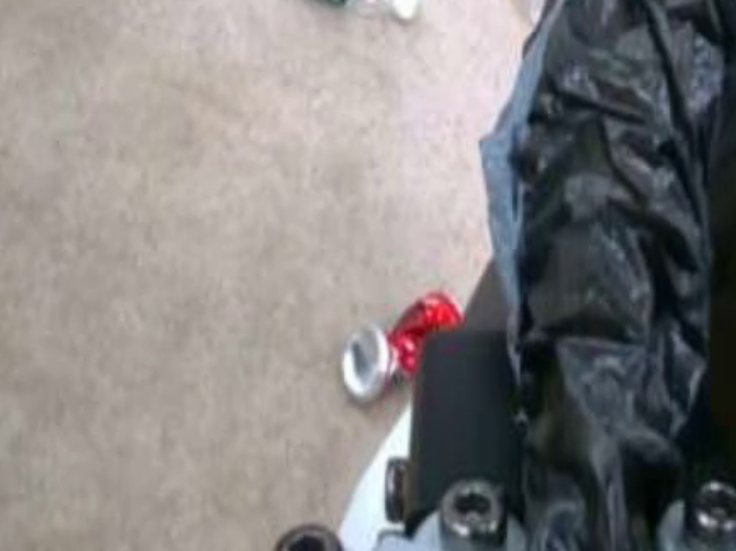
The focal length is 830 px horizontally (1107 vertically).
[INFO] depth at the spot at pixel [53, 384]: 664 millimeters
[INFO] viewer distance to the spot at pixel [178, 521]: 634 millimeters
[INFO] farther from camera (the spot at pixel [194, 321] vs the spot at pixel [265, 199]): The spot at pixel [265, 199]
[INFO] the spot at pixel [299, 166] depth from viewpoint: 894 millimeters
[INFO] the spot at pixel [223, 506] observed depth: 652 millimeters
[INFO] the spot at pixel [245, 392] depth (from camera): 716 millimeters
